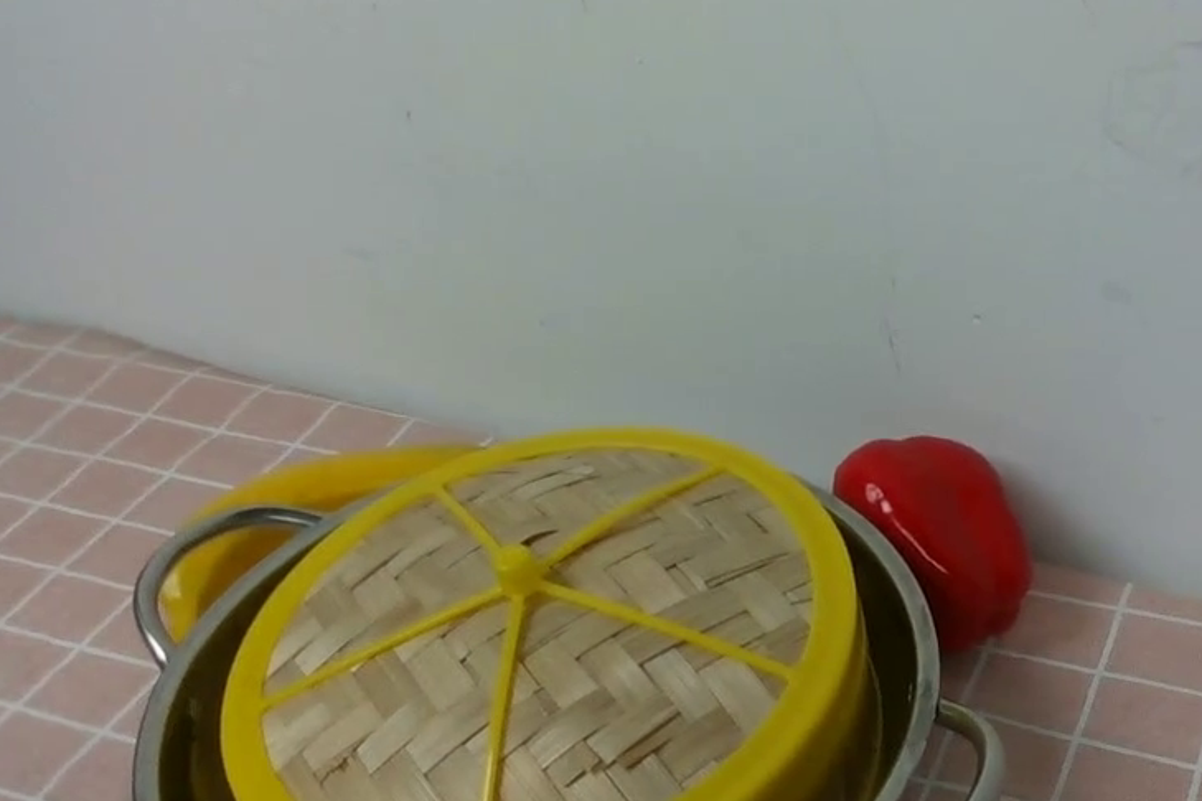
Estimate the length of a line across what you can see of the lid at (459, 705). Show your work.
Actual span ≈ 21.6 cm
Edge pixels: (225, 746), (859, 636)
Span in the image = √((859 − 225)² + (746 − 636)²) = 643 px
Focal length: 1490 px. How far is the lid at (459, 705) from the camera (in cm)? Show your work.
Distance = focal length × actual span / span in the image = 1490 × 21.6 / 643 = 50.1 cm
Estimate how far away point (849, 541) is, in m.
0.575
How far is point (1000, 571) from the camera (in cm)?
60.8
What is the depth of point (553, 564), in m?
0.514
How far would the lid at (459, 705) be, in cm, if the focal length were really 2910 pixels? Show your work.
Distance = focal length × actual span / span in the image = 2910 × 21.6 / 643 = 97.8 cm
